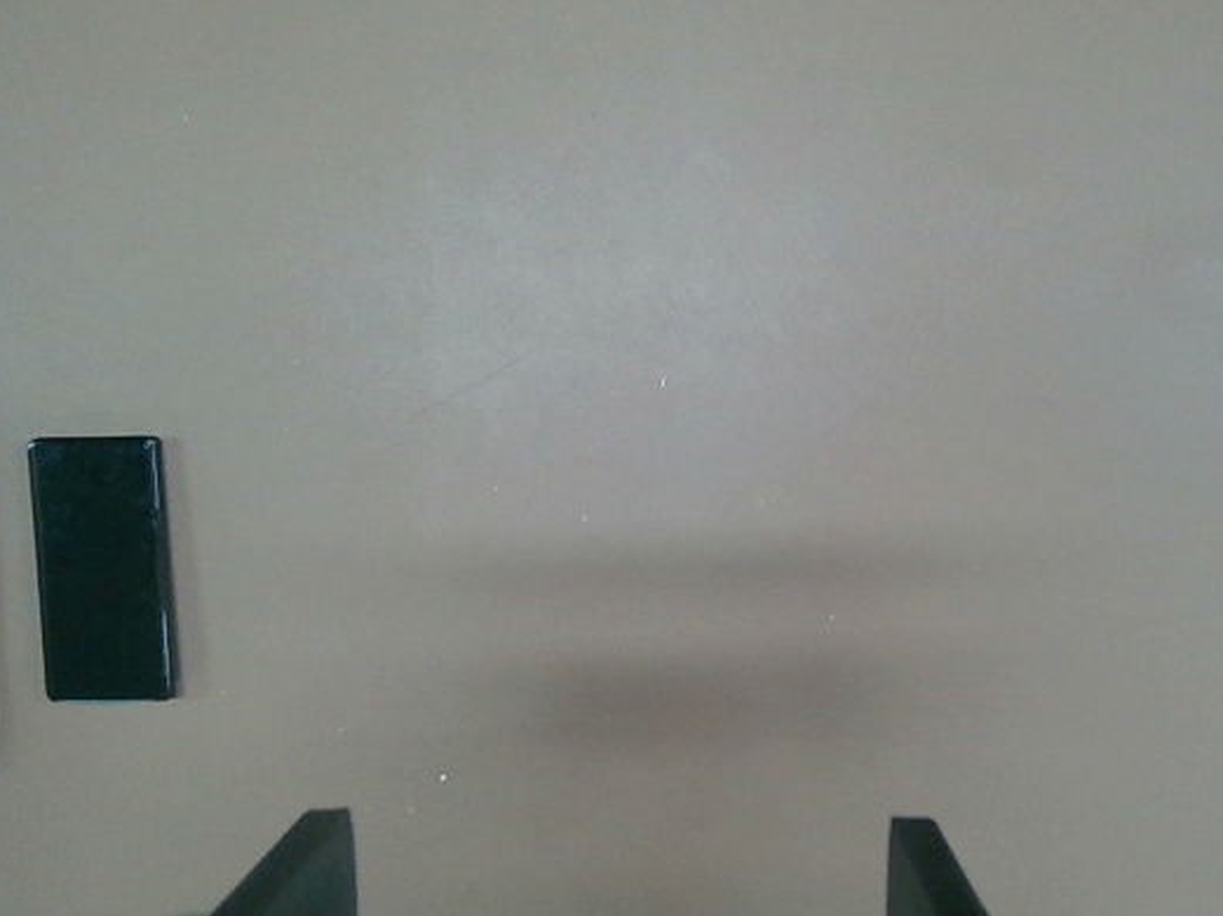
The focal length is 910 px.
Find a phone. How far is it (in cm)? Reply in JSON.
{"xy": [99, 485], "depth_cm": 52.6}
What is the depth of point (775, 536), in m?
0.553
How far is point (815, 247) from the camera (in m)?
0.535
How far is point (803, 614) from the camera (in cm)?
55.9
